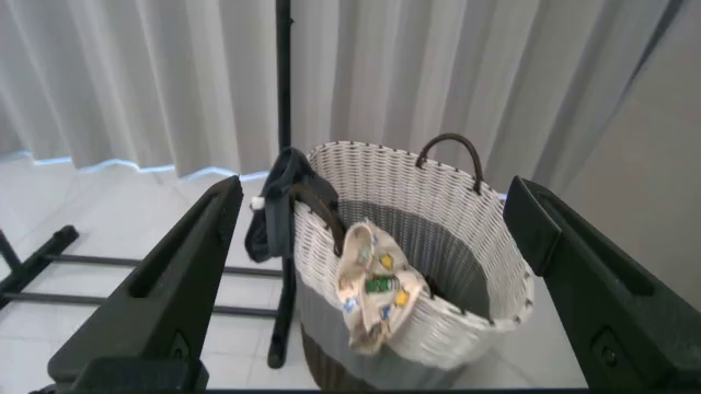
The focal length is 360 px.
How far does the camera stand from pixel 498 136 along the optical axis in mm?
1319

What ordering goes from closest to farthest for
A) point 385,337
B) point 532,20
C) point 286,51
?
point 385,337 → point 286,51 → point 532,20

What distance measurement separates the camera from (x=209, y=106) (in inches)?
52.32

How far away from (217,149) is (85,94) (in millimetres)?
507

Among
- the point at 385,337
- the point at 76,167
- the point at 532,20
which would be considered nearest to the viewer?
the point at 385,337

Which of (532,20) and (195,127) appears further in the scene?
(195,127)

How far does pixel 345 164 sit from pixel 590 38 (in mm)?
994

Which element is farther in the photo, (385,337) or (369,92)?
(369,92)

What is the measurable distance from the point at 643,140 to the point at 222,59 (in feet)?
4.310

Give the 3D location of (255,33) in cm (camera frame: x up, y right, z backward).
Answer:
(54.9, -30.6, -117.1)

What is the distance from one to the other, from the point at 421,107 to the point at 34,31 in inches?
52.70

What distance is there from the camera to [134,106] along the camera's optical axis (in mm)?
1315

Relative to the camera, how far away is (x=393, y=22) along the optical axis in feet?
3.672

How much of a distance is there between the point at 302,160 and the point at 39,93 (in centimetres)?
137.5

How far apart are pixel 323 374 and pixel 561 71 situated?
1.214 metres

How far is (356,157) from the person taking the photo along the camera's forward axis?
80.2 centimetres

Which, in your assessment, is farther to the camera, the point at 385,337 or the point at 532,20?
the point at 532,20

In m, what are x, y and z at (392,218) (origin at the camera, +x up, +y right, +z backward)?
(-0.048, 0.105, -0.829)

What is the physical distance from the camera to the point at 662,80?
0.957 meters

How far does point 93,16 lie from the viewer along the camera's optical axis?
115.0 cm

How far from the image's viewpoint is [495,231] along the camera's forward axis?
616 mm

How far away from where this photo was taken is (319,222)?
0.525m

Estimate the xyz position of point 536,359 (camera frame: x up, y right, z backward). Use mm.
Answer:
(-411, 479, -889)
